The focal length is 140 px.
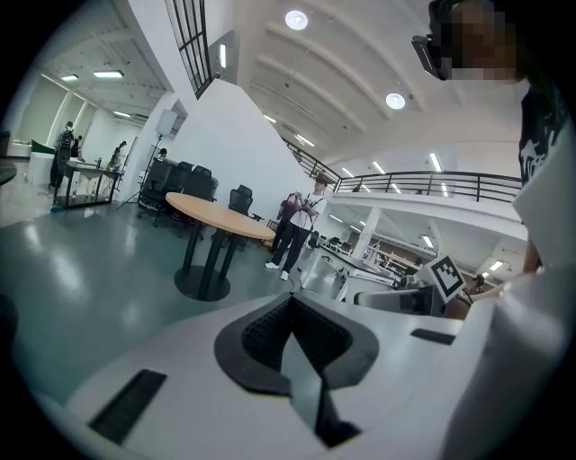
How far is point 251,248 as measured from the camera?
8.954 ft

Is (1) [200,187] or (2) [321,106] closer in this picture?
(1) [200,187]

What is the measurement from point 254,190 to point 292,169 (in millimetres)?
1150

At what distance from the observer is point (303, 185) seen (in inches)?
139.42

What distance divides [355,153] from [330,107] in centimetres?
228.8

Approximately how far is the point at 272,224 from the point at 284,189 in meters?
0.959

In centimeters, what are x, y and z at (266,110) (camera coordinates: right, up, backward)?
(-104.6, 606.5, -556.1)

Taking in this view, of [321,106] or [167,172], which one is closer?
[167,172]

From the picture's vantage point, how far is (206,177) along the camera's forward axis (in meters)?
2.070

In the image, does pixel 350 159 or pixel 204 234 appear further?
pixel 350 159

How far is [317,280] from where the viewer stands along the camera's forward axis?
2.671 meters

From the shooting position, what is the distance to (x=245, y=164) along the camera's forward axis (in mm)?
2890

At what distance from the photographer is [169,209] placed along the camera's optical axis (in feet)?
6.761

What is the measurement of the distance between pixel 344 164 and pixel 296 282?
24.391 feet

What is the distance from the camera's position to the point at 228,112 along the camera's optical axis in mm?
2447

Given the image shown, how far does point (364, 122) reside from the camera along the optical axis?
14.090 feet

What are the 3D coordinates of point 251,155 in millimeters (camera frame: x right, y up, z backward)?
(-837, 1738, -2892)

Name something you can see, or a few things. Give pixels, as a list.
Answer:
- round wooden table [220, 217]
